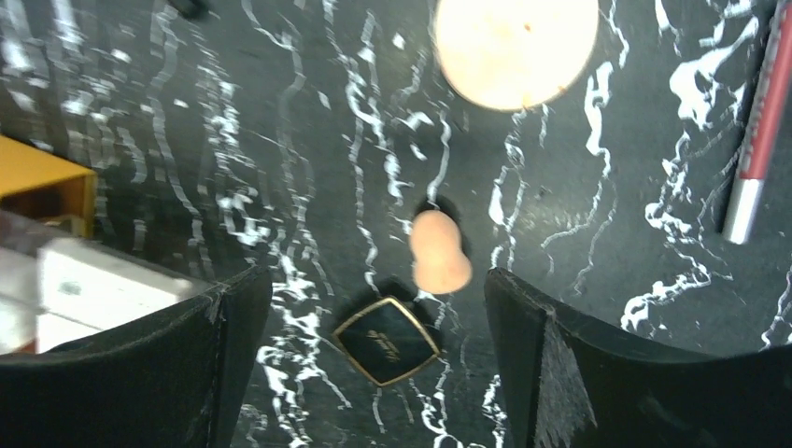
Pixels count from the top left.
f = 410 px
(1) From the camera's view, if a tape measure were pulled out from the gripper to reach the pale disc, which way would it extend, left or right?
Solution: right
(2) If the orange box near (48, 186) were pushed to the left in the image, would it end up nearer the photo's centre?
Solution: no
